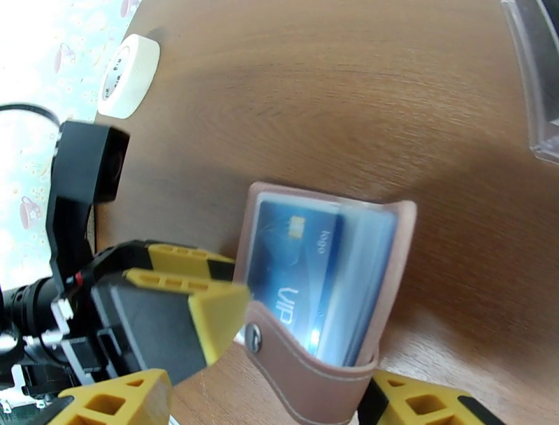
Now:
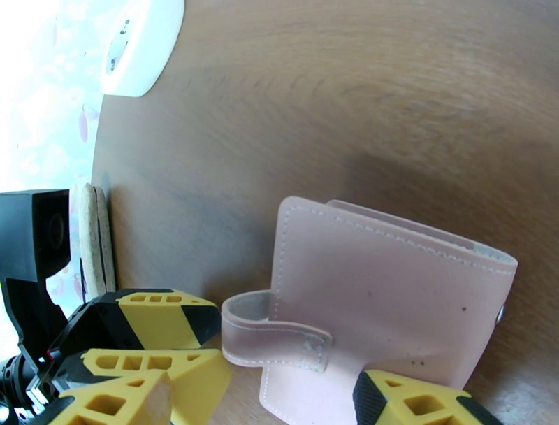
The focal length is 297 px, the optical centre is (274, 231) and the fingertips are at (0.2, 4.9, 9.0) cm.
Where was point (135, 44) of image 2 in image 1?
[126, 78]
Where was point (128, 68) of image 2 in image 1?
[121, 96]
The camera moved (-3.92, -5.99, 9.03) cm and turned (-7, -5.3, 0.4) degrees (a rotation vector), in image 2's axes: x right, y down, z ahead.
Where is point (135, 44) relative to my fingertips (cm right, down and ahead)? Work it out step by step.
In image 1: (126, 78)
Lens distortion: too large to triangulate
Estimated depth ≈ 17.0 cm
Right of the camera ≈ -10.7 cm
Down from the camera ≈ -14.4 cm
From the fingertips = (right, down, depth) − fingertips = (-10.7, -14.4, 17.0) − (0.2, 4.9, 9.0) = (-10.9, -19.3, 8.0) cm
Would closing now pinch that exact spot? no
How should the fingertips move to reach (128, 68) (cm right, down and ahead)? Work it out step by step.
In image 1: (121, 96)
Lens distortion: too large to triangulate
Estimated depth ≈ 18.4 cm
Right of the camera ≈ -11.6 cm
Down from the camera ≈ -12.9 cm
From the fingertips = (right, down, depth) − fingertips = (-11.6, -12.9, 18.4) − (0.2, 4.9, 9.0) = (-11.8, -17.8, 9.4) cm
Would closing now pinch that exact spot? no
